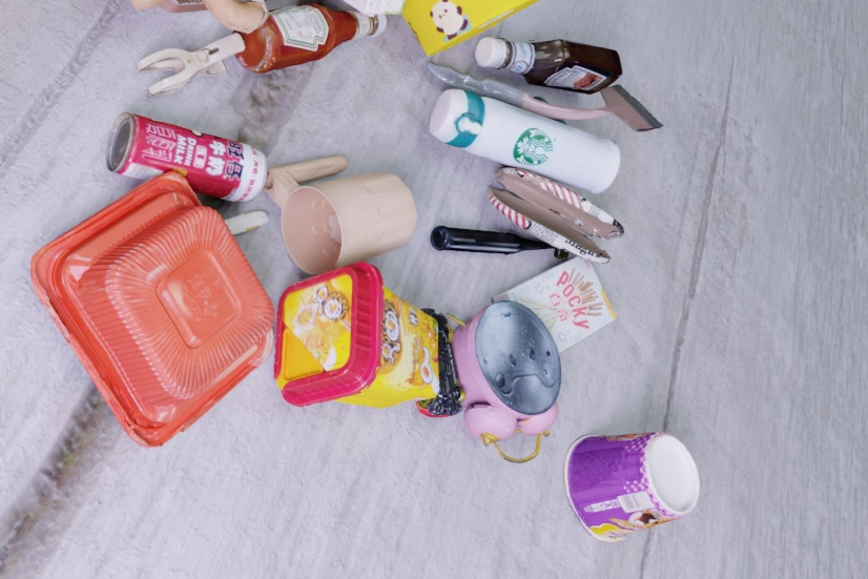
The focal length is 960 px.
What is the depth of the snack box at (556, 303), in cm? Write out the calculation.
Endpoints: (496, 301), (582, 259)
Real size ≈ 10.7 cm
Size in the image = sqrt((582 - 496)^2 + (301 - 259)^2) = 96 px
Depth = focal length * real size / size in the image = 960 * 10.7 / 96 = 107.0 cm
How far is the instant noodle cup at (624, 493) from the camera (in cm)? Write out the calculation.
Endpoints: (565, 487), (700, 487)
Real size ≈ 13.9 cm
Size in the image = 700 - 565 = 135 px
Depth = focal length * real size / size in the image = 960 * 13.9 / 135 = 98.8 cm
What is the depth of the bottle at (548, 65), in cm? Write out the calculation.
Endpoints: (475, 48), (621, 73)
Real size ≈ 18.4 cm
Size in the image = sqrt((621 - 475)^2 + (73 - 48)^2) = 148 px
Depth = focal length * real size / size in the image = 960 * 18.4 / 148 = 119.4 cm
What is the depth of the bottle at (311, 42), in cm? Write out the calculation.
Endpoints: (235, 54), (386, 18)
Real size ≈ 16.0 cm
Size in the image = sqrt((386 - 235)^2 + (54 - 18)^2) = 155 px
Depth = focal length * real size / size in the image = 960 * 16.0 / 155 = 99.1 cm
